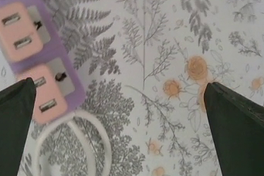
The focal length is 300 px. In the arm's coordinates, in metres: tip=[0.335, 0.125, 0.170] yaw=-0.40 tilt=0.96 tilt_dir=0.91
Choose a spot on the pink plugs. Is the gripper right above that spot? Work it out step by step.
Pink plugs: at (18, 31)
Where the gripper would land: (69, 77)
Gap right in the image ~ -0.045 m
Gap up in the image ~ 0.034 m
Image right, in the arm's axes = (cos(yaw), sin(yaw)) = (cos(-0.40), sin(-0.40)) = (0.921, -0.389)
Image up, in the arm's axes = (-sin(yaw), cos(yaw)) = (0.389, 0.921)
Move = gap right * image right + gap up * image up = -0.045 * (0.921, -0.389) + 0.034 * (0.389, 0.921) = (-0.028, 0.049) m
Goal = tip + move = (0.335, 0.125) + (-0.028, 0.049) = (0.307, 0.174) m
Distance to move = sqrt((-0.028)**2 + 0.049**2) = 0.056 m
Lined up (within 0.02 m)? 0.056 >= 0.02, so no
